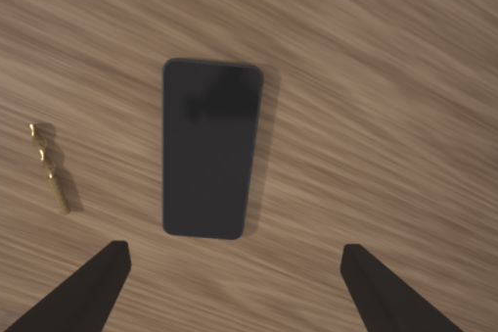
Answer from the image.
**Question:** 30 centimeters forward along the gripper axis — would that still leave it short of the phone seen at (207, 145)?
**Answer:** No.

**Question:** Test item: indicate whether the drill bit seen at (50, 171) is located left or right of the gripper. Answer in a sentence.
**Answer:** Relative to my fingers, the drill bit seen at (50, 171) is on my left.

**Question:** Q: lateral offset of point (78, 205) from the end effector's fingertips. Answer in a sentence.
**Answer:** The lateral move that lines the hand up with point (78, 205) is 5.4 inches left.

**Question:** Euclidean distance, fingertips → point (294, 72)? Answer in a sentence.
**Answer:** From the fingertips, the distance to point (294, 72) comes to 5.6 inches.

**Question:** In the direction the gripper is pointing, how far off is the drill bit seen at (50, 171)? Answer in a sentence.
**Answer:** The remaining forward travel before the fingers are even with the drill bit seen at (50, 171) is 4.5 inches.

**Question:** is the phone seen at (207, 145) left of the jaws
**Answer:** Yes.

